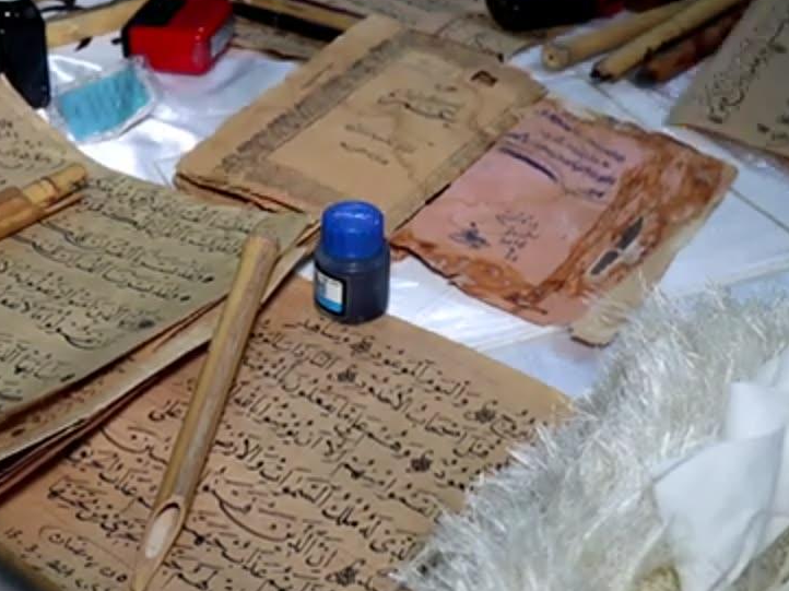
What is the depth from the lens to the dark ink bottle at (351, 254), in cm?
58.3
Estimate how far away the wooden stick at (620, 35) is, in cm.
82.9
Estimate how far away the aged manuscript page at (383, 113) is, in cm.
73.9
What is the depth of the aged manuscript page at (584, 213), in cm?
68.0
